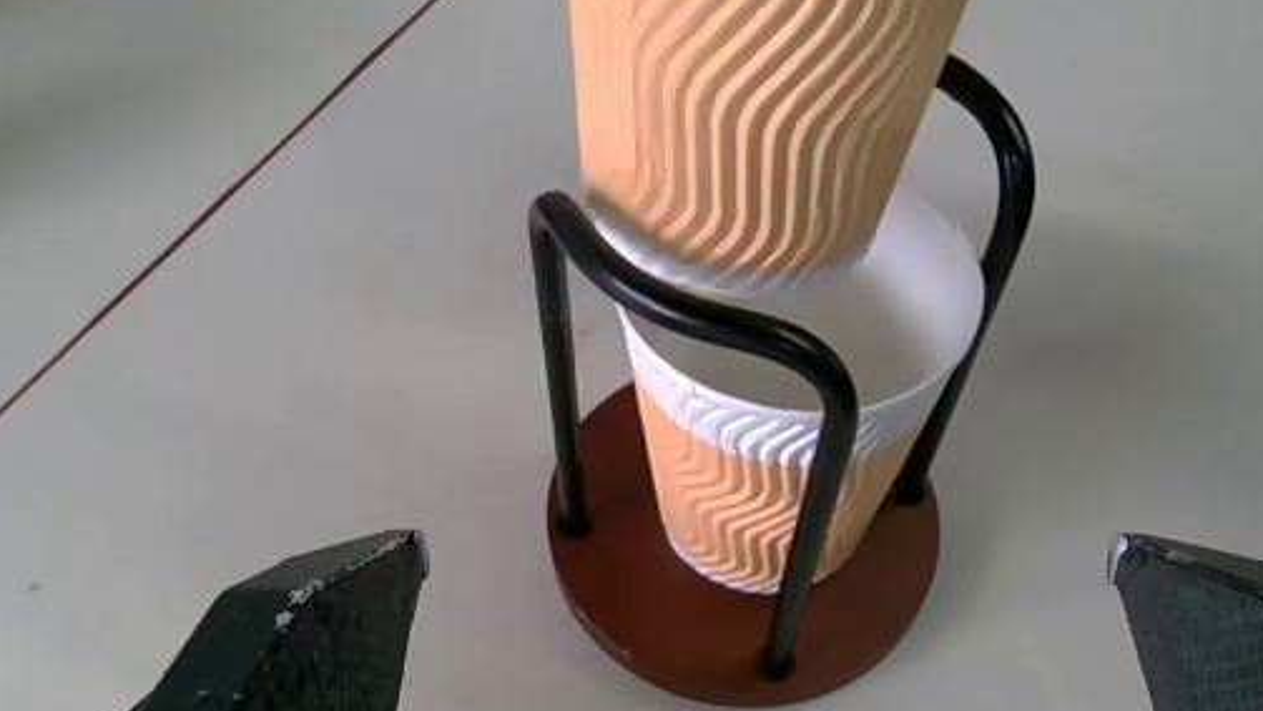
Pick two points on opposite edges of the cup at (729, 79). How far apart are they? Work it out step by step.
Real size ≈ 5.1 cm
Endpoints: (576, 79), (935, 79)
Apparent size = 935 − 576 = 359 px
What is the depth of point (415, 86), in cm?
35.1
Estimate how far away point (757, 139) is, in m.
0.13
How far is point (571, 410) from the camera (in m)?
0.21
